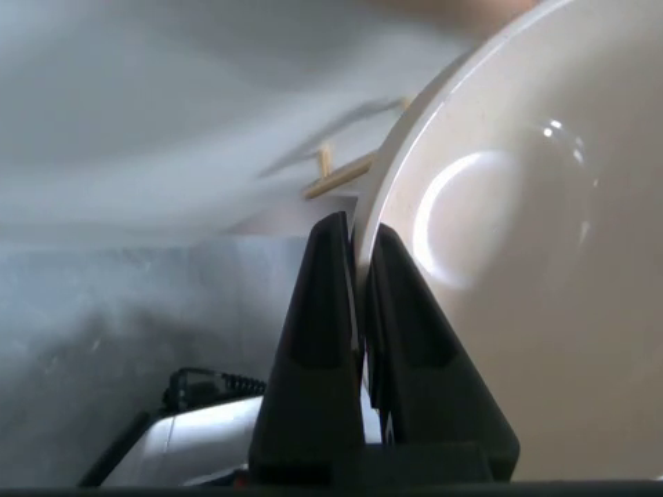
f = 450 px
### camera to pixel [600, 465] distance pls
roughly 0.147 m

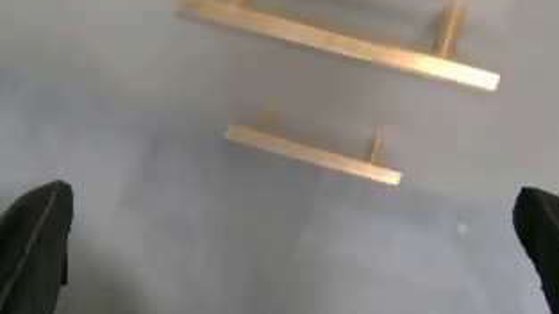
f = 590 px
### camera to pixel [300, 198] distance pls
roughly 0.683 m

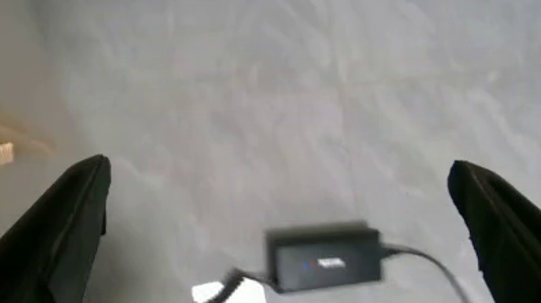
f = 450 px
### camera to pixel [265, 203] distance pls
roughly 0.819 m

